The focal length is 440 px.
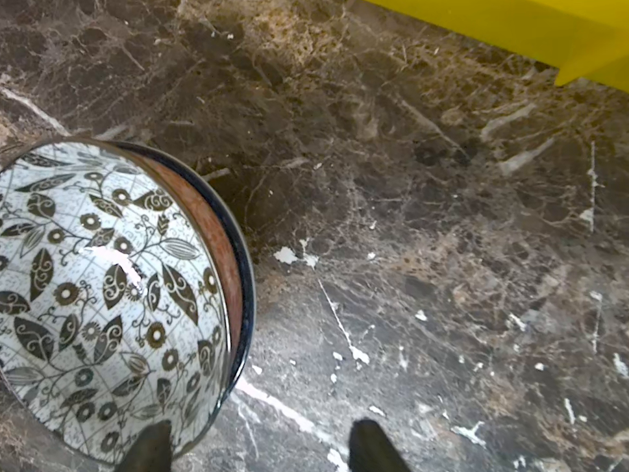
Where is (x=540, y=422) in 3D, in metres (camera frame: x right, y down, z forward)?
(0.097, 0.075, 0.213)

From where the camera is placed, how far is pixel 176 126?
216 mm

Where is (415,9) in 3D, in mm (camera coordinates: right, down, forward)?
(40, -86, 176)

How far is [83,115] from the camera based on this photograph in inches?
8.74

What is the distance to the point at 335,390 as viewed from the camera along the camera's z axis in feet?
0.734

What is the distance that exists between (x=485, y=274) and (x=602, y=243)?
0.151 ft

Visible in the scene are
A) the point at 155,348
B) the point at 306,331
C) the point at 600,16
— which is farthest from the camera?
the point at 306,331

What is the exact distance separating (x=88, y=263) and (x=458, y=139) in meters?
0.178

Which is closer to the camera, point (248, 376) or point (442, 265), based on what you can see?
point (442, 265)

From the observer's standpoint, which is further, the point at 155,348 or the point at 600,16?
the point at 155,348

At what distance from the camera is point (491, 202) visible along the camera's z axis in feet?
0.662

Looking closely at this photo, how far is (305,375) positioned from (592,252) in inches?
5.36

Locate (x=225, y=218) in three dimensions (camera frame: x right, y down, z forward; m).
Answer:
(-0.034, -0.006, 0.161)

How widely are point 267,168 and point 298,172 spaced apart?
1.6cm

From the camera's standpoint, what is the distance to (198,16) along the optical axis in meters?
0.206

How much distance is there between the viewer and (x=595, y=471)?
21.3 centimetres

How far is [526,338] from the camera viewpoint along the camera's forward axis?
208mm

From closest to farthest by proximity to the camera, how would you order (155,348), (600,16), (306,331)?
1. (600,16)
2. (155,348)
3. (306,331)

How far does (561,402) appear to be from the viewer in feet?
0.690

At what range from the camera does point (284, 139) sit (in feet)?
0.688

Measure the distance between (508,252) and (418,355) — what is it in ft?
0.194

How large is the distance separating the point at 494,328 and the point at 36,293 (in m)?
0.204

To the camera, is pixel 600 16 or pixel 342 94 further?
pixel 342 94
